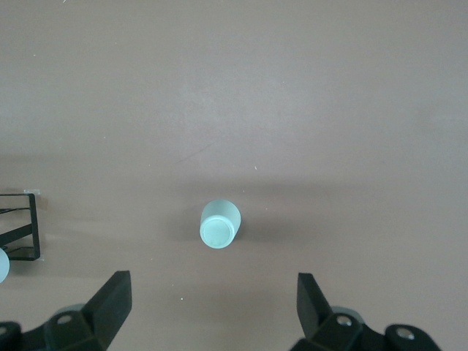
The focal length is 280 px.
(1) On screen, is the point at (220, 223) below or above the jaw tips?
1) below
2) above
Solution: 2
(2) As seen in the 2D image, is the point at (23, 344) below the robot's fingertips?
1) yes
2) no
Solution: 1
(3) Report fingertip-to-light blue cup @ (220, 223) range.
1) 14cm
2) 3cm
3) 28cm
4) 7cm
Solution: 3
